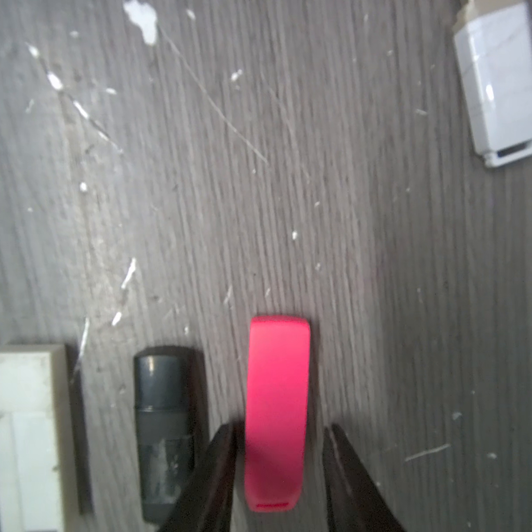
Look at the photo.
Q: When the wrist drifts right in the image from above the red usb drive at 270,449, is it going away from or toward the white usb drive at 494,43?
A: toward
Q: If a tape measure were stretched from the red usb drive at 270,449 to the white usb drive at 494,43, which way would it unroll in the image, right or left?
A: right
